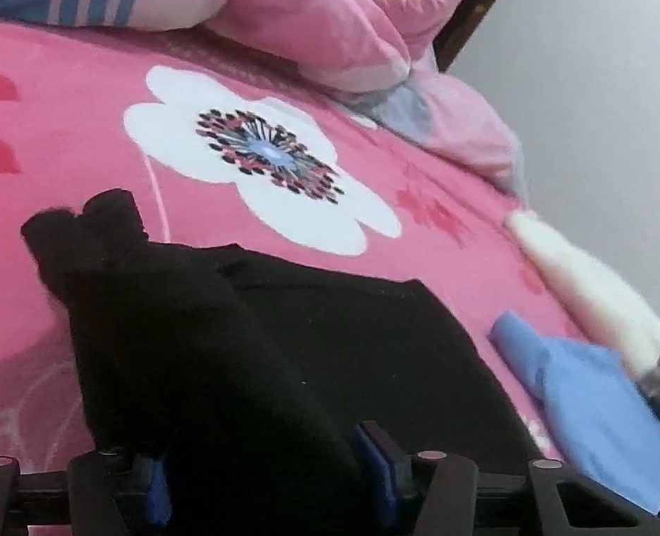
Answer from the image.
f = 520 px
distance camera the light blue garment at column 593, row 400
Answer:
roughly 14.0 inches
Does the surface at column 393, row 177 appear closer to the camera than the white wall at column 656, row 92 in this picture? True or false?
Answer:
true
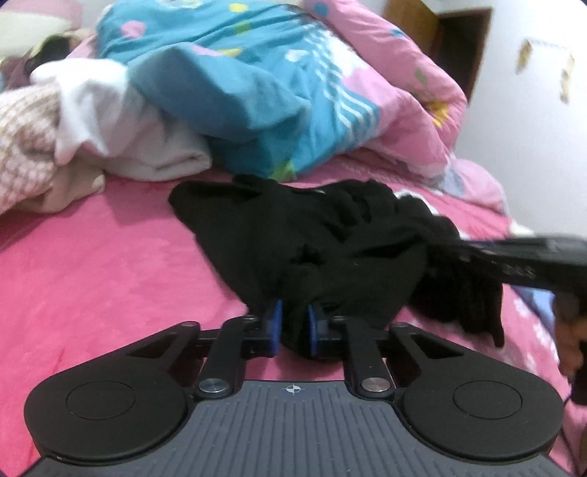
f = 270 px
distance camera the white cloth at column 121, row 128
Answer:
roughly 9.5 inches
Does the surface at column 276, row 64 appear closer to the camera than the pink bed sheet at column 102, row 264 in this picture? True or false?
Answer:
false
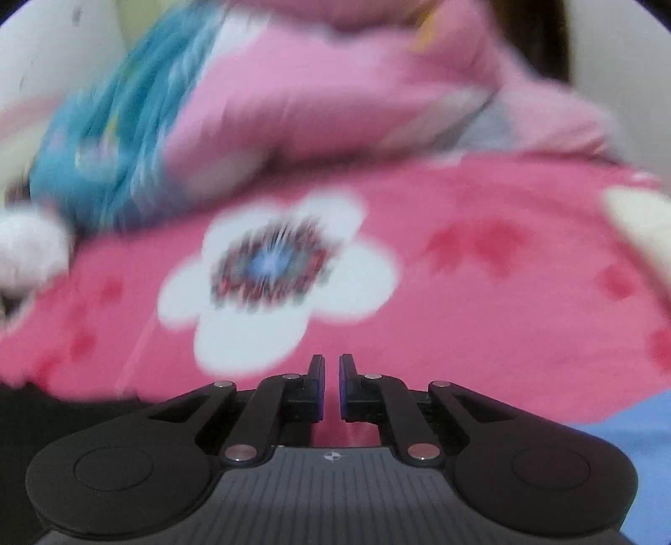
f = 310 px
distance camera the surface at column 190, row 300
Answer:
roughly 11.4 inches
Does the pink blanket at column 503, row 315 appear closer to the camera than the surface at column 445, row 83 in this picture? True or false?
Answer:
true
